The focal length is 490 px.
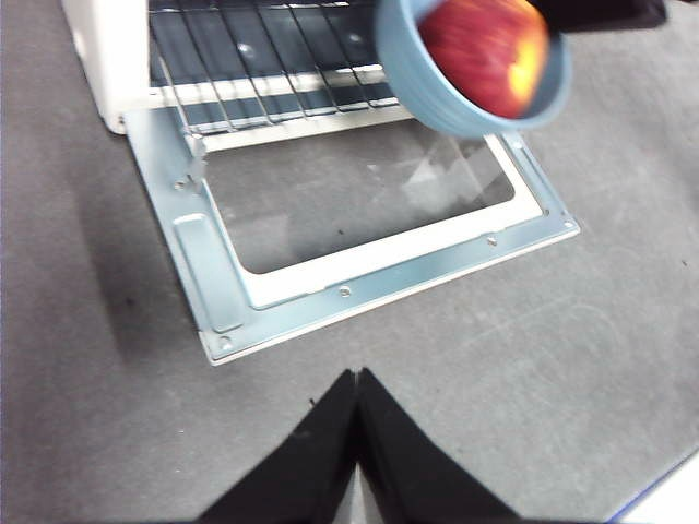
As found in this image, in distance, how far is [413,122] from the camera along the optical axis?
0.44 meters

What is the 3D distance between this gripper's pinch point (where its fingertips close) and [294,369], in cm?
19.9

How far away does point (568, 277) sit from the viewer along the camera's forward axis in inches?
16.70

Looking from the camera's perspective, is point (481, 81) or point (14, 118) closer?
point (481, 81)

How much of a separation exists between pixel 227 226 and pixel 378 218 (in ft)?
0.38

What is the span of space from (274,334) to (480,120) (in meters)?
0.17

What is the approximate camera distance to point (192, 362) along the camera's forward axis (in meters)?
0.30

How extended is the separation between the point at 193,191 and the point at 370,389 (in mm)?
228

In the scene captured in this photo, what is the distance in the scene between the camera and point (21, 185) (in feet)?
1.01

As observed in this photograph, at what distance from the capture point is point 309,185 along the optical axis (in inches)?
14.87

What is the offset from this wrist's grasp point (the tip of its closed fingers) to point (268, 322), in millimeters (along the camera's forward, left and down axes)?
(149, 50, 3)

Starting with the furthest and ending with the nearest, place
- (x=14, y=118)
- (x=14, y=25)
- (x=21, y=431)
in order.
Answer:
(x=14, y=25) → (x=14, y=118) → (x=21, y=431)

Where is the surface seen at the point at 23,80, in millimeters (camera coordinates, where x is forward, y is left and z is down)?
(336, 226, -124)

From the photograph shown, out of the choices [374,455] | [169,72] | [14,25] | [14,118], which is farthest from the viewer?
[14,25]

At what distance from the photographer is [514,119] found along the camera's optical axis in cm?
31.4

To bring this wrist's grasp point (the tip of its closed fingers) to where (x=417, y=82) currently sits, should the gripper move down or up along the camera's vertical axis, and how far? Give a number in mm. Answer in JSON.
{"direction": "up", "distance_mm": 137}

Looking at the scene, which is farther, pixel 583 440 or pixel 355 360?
pixel 583 440

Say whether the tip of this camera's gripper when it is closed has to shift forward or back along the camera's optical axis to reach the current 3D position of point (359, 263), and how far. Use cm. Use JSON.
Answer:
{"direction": "forward", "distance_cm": 18.4}

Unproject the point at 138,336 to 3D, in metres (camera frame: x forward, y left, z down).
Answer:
(0.292, 0.129, 0.043)

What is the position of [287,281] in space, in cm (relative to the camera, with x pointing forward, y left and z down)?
(28.6, 4.1, 1.1)

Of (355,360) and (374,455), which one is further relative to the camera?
(355,360)

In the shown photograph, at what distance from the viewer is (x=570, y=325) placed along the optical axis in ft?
1.32

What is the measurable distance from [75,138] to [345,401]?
315 millimetres

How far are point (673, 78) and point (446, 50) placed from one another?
1.590 ft

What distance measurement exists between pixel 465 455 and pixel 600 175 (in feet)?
1.06

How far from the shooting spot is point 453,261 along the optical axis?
0.33 meters

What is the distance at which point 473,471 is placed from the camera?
12.78 inches
